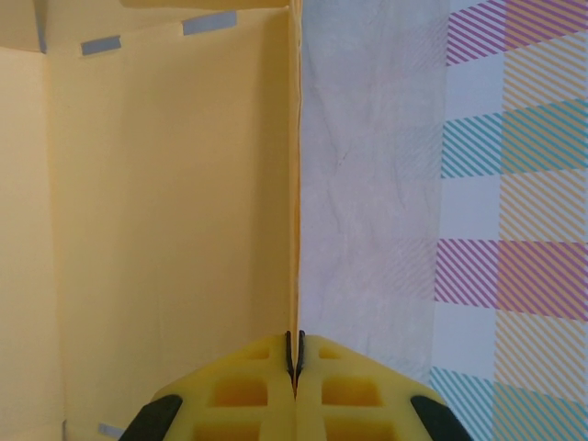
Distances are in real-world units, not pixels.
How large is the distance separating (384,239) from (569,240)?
22.7 centimetres

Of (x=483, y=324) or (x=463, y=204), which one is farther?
(x=463, y=204)

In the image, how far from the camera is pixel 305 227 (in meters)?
0.285

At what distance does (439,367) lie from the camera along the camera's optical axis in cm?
48.4

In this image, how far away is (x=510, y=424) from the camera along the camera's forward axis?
0.426 m

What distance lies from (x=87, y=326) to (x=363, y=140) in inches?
11.06

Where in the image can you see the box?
(165,230)

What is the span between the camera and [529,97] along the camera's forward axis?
0.466 metres

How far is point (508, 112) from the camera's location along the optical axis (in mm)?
480

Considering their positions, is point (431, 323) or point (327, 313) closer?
point (327, 313)

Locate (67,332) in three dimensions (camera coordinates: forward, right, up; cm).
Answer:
(17.0, -10.6, -5.3)

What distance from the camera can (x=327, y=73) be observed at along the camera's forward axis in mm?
309

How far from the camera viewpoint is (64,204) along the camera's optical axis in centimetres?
16.8

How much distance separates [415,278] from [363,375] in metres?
0.410

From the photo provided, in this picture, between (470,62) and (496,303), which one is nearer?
(496,303)

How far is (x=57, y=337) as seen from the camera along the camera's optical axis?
0.553 ft

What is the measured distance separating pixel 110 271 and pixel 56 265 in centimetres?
2.6

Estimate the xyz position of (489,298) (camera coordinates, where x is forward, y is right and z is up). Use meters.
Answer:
(0.460, 0.256, -0.098)
